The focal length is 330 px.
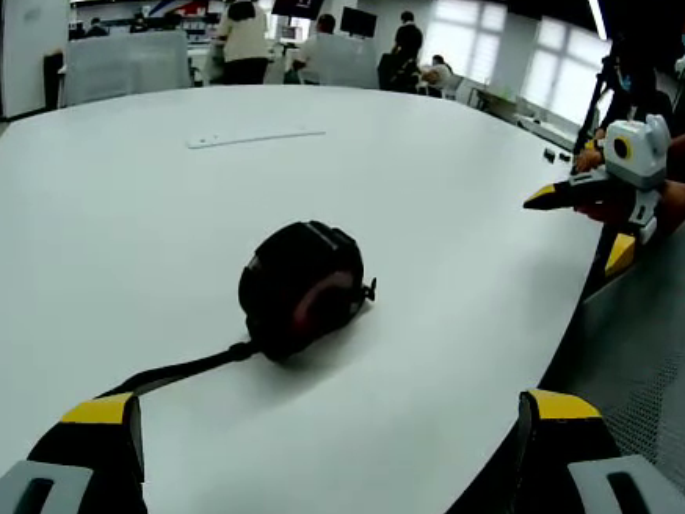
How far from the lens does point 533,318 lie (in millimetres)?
297

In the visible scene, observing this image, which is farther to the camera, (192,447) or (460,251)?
(460,251)

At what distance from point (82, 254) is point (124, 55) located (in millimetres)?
1023

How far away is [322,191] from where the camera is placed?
0.434m

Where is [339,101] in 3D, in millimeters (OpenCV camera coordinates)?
(-11, -472, 933)

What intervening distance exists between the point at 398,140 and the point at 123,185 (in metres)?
0.549

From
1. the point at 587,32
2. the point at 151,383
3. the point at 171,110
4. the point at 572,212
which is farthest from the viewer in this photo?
the point at 587,32

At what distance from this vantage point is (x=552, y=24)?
11.137 feet

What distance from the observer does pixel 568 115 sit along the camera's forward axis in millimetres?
3777

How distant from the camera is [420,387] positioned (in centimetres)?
22.6

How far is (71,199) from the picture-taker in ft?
1.080

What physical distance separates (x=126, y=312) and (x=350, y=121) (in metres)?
0.667

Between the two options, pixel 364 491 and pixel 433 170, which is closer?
pixel 364 491

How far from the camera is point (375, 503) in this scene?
0.155 meters

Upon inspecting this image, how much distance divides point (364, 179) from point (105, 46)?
1.088 m

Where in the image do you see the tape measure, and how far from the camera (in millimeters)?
[303, 287], 193 millimeters

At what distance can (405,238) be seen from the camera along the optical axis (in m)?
0.377

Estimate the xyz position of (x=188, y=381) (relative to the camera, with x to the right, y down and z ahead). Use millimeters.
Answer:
(-104, 86, 199)
